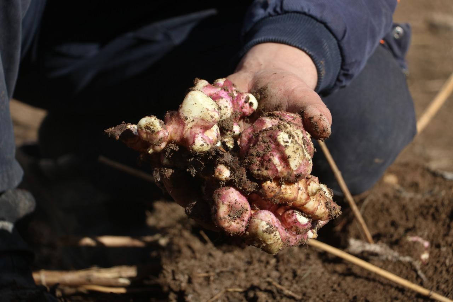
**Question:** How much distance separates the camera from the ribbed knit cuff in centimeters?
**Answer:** Looks like 54.3 cm.

